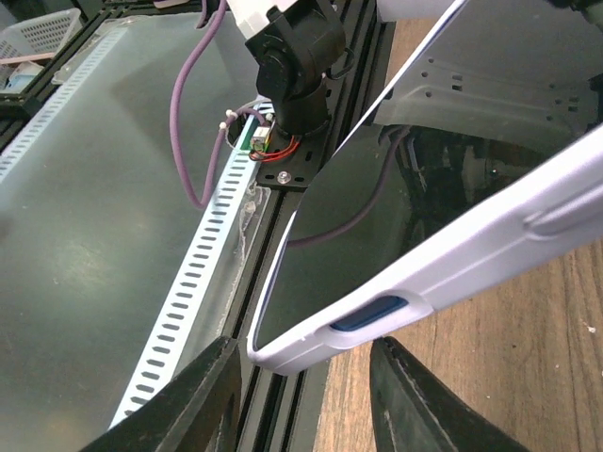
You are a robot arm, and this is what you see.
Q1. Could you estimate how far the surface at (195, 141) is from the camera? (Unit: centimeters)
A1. Roughly 48.8 centimeters.

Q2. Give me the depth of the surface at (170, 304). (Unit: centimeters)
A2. Roughly 36.2 centimeters.

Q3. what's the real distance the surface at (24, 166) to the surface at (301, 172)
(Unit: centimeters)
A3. Roughly 41.8 centimeters.

